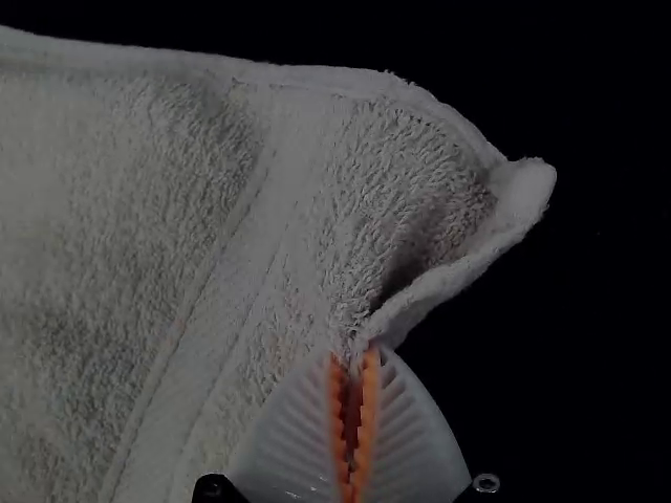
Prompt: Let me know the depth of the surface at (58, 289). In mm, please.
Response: 145 millimetres

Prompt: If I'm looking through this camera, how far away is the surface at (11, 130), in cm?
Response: 16.4 centimetres

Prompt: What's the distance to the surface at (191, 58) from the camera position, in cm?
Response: 15.5 centimetres

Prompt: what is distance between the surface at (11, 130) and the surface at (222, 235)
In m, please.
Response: 0.096 metres

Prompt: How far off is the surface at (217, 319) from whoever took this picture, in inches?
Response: 5.5 inches

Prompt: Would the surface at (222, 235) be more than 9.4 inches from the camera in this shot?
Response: No

